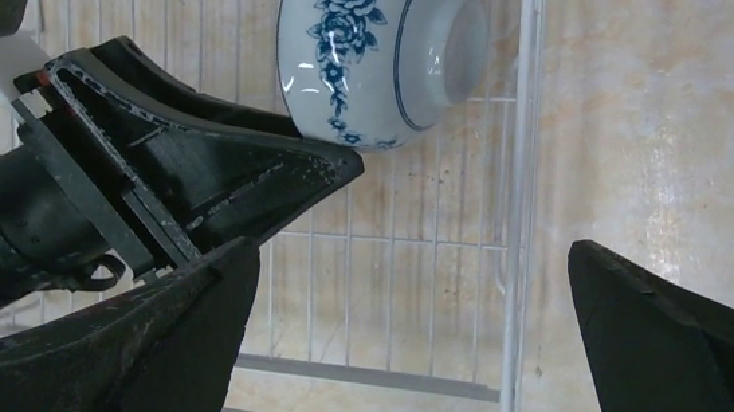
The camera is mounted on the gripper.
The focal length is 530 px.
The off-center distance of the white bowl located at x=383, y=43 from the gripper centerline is 1.2 cm left.
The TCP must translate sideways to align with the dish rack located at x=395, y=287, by 1.8 cm left.
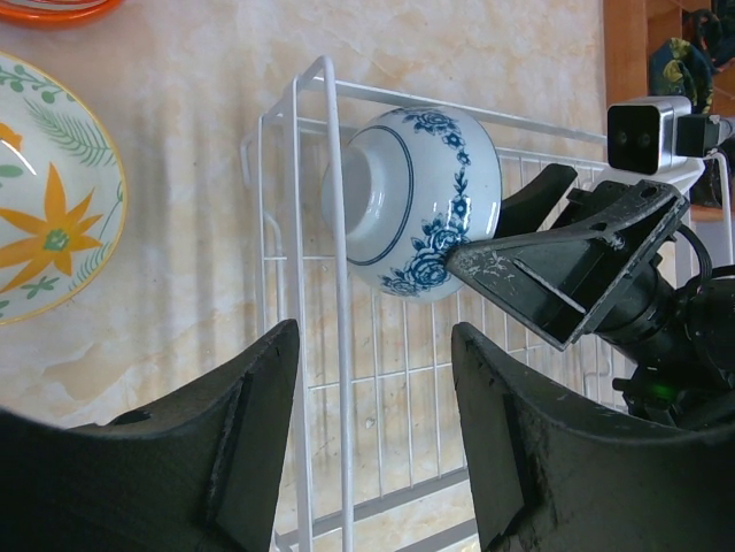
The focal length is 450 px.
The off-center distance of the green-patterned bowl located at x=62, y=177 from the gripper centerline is 16.6 cm left.
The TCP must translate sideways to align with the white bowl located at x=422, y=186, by 2.2 cm right.
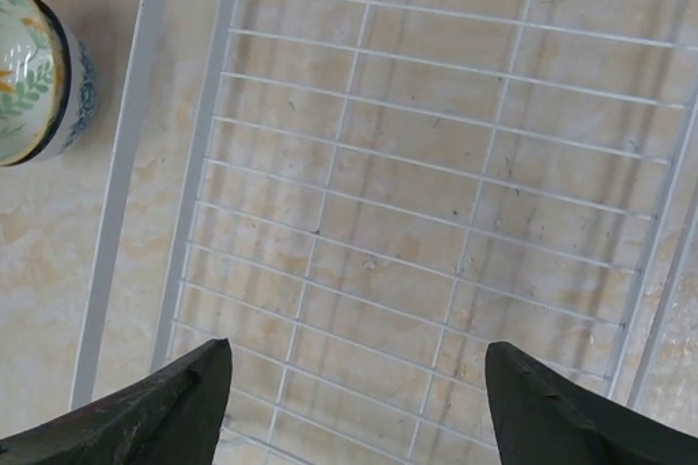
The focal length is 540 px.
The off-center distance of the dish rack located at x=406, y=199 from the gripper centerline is 2.6 cm right.
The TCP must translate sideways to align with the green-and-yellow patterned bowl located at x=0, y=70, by 27.6 cm left.
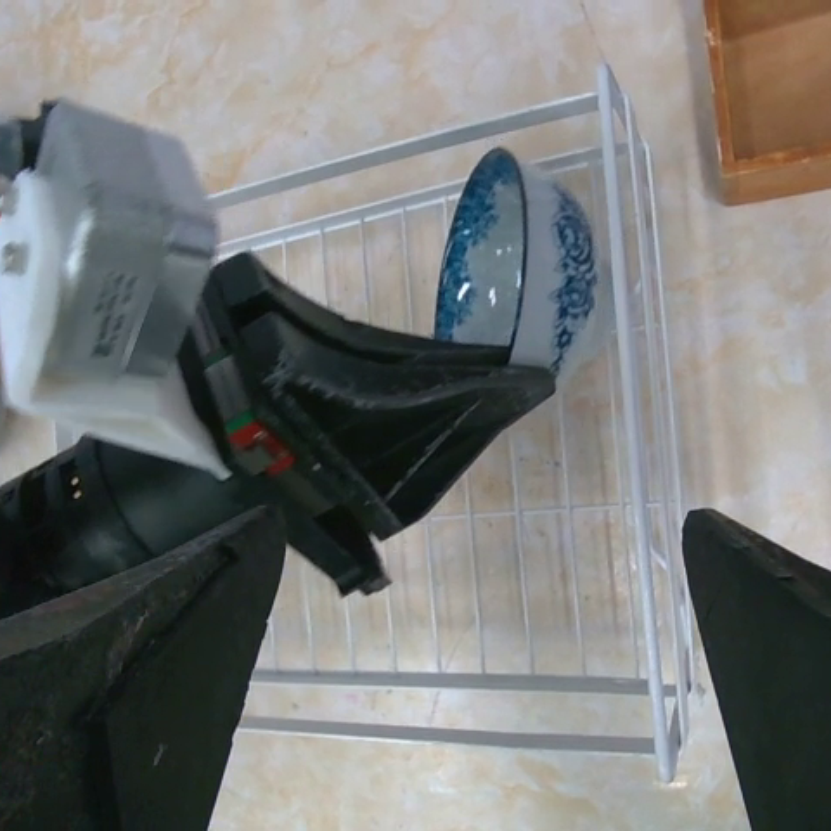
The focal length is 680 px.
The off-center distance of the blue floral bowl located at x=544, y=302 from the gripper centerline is 2.0 cm right.
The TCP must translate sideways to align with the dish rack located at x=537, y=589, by 2.6 cm right.
